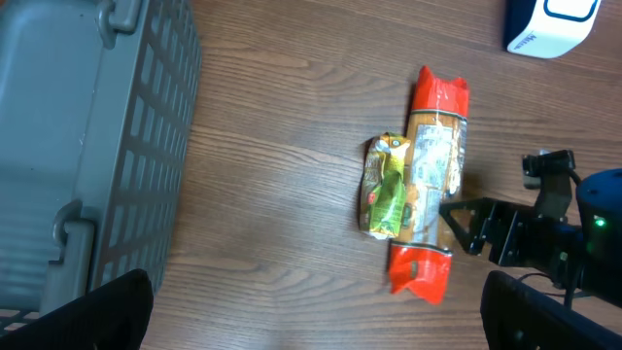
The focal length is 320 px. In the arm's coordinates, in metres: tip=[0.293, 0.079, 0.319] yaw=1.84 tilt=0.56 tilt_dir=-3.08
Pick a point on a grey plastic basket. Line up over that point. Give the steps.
Grey plastic basket: at (100, 74)
Spot straight below the gripper: (280, 224)
Error right in the picture: about -0.107 m
Error up in the picture: about 0.095 m
Picture right, in the arm's axes = (cos(yaw), sin(yaw)) = (cos(1.84), sin(1.84)) = (-0.266, 0.964)
Picture up, in the arm's axes = (-sin(yaw), cos(yaw)) = (-0.964, -0.266)
Move = error right * picture right + error up * picture up = -0.107 * (-0.266, 0.964) + 0.095 * (-0.964, -0.266) = (-0.063, -0.128) m
Target = tip + move = (0.293, 0.079) + (-0.063, -0.128) = (0.230, -0.049) m
Distance to move = sqrt((-0.063)^2 + (-0.128)^2) = 0.143 m
Lined up already (within 0.02 m)? 0.143 >= 0.02, so no
